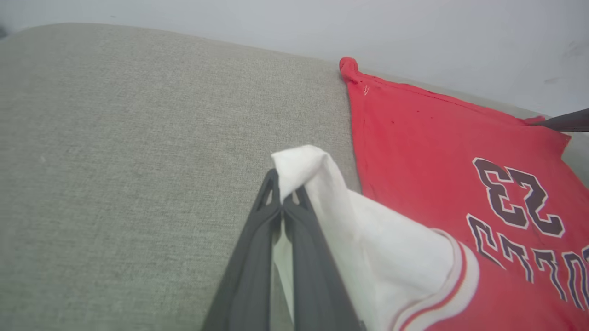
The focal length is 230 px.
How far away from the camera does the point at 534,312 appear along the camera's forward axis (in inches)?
5.99

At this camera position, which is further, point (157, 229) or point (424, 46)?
point (424, 46)

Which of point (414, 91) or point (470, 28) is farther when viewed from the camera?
point (470, 28)

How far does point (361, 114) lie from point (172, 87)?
208mm

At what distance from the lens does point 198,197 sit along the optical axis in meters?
0.162

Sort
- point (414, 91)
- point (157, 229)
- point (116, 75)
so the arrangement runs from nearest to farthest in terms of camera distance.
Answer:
point (157, 229) → point (116, 75) → point (414, 91)

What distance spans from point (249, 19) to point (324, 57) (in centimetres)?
18.8

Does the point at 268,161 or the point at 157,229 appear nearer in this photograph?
the point at 157,229

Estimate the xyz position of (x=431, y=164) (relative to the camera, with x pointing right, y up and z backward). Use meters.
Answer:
(0.145, -0.006, -0.232)

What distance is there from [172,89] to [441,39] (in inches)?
23.14

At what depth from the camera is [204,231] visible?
148 millimetres

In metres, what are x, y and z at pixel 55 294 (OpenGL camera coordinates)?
(-0.130, -0.075, -0.115)

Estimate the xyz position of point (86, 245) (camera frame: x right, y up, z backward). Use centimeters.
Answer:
(-12.4, -5.3, -13.1)

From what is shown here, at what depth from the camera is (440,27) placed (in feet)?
1.606

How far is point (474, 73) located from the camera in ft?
1.889

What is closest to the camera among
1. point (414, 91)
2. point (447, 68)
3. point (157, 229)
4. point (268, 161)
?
point (157, 229)

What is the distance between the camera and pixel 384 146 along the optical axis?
0.771 ft

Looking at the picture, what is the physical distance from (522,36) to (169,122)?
0.767m

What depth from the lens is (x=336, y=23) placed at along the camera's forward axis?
48.5cm

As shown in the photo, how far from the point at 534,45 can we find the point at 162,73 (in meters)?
0.808

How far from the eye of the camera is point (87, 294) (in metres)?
0.118

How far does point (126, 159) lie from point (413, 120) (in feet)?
0.994

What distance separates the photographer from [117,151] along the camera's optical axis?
6.79 inches
